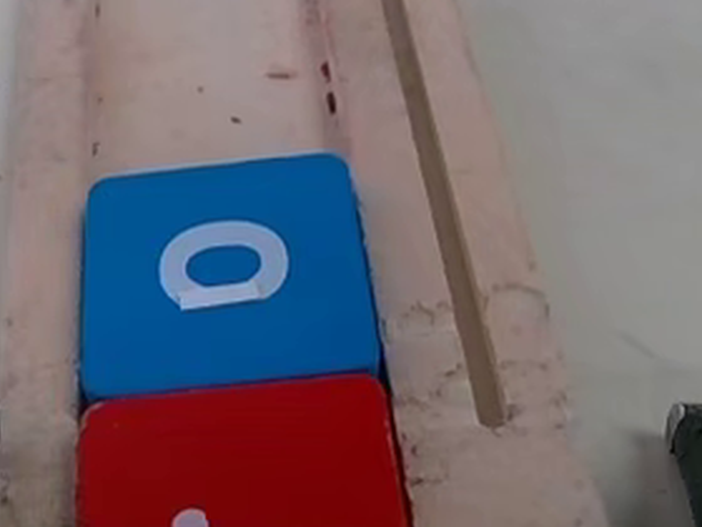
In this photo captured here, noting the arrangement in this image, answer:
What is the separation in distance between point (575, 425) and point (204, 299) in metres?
0.040

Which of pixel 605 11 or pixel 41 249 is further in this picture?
pixel 605 11

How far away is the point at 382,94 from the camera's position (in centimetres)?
13.0

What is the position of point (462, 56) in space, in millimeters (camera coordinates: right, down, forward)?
(14, -26, 133)

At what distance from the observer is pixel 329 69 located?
134 mm

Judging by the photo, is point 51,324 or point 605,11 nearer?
point 51,324

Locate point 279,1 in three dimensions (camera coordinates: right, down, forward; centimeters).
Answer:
(-1.1, -3.7, 14.5)

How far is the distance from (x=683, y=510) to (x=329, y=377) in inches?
1.53

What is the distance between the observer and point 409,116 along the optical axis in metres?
0.127

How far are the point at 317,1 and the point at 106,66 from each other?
0.101ft

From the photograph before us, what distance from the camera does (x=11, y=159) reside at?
13.6 cm

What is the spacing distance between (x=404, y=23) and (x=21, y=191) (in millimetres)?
55

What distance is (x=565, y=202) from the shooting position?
0.126 m

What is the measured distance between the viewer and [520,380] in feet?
0.337

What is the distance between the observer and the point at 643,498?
0.341 feet

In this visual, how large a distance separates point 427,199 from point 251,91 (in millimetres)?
31

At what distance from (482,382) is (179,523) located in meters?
0.034

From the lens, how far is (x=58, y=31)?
0.140 metres

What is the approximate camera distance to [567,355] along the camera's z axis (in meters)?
0.113

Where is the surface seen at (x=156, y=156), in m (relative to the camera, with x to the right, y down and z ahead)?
(-0.025, -0.014, 0.127)
